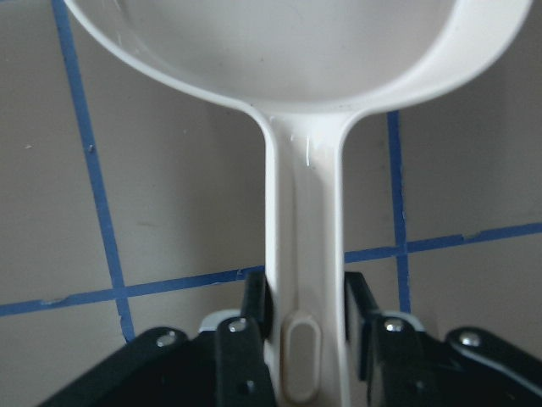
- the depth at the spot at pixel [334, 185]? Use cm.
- 15.5cm
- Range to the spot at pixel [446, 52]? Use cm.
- 20.5cm
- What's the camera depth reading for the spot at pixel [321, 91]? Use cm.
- 22.1cm
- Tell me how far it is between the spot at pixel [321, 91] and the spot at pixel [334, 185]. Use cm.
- 8.6cm
